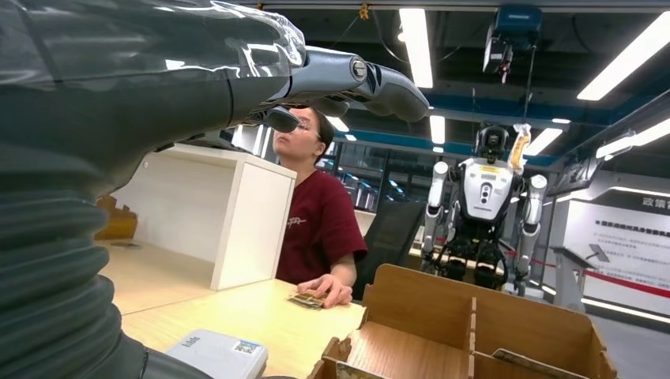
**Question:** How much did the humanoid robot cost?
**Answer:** I can't tell its price from the photo.

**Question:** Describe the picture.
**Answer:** A dark robotic hand reaches over a light wooden table where a person in a maroon T-shirt sits, with a divided brown box in front and a black and white humanoid robot in the background.

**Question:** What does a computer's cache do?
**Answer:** It keeps frequently used data close at hand so it can be accessed faster.

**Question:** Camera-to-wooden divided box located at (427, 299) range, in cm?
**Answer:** 32.2 cm

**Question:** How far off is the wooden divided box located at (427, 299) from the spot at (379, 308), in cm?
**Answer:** 4.8 cm

